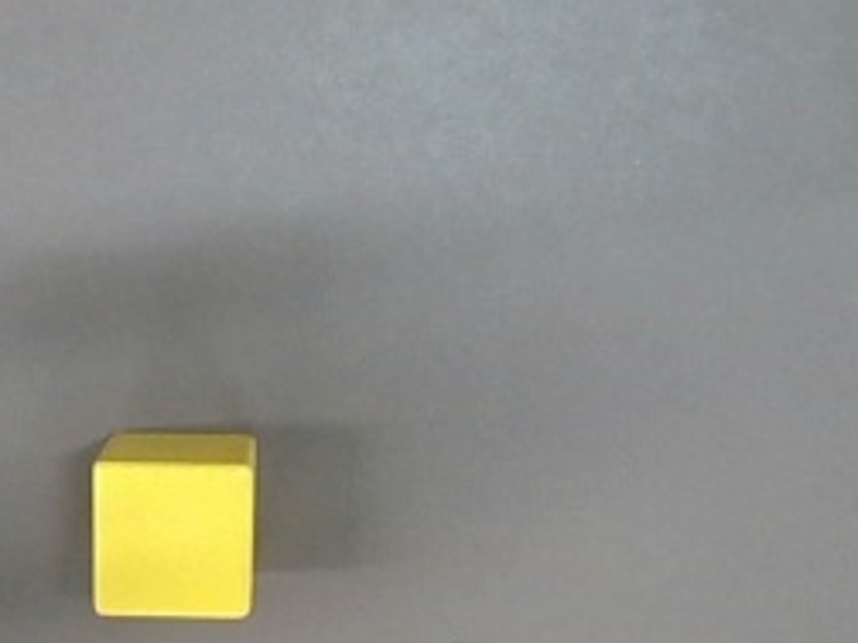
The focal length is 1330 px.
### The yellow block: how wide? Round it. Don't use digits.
five centimetres

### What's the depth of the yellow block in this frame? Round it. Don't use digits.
forty-one centimetres

